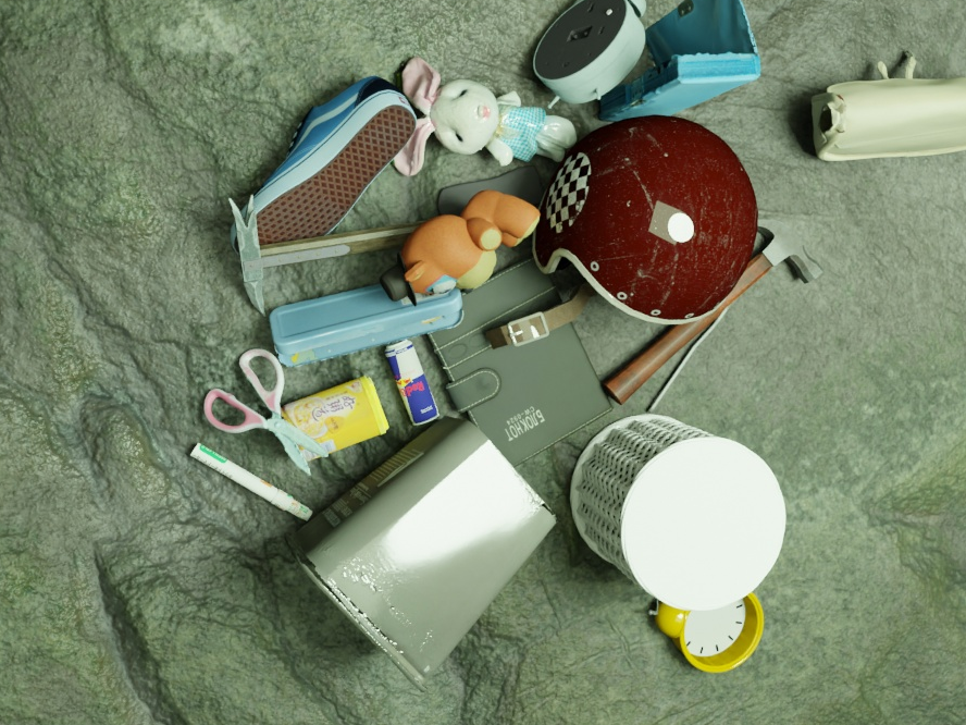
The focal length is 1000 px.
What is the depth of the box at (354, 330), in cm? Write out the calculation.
Edges: (272, 339), (463, 296)
Physical span ≈ 21.5 cm
Span in pixels = √((463 - 272)² + (339 - 296)²) = 196 px
Depth = focal length × physical span / span in pixels = 1000 × 21.5 / 196 = 109.7 cm
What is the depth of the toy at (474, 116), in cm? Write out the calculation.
Edges: (415, 122), (577, 134)
Physical span ≈ 17.6 cm
Span in pixels = √((577 - 415)² + (134 - 122)²) = 162 px
Depth = focal length × physical span / span in pixels = 1000 × 17.6 / 162 = 108.6 cm
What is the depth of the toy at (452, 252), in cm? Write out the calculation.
Edges: (387, 291), (538, 208)
Physical span ≈ 18.0 cm
Span in pixels = √((538 - 387)² + (291 - 208)²) = 172 px
Depth = focal length × physical span / span in pixels = 1000 × 18.0 / 172 = 104.7 cm
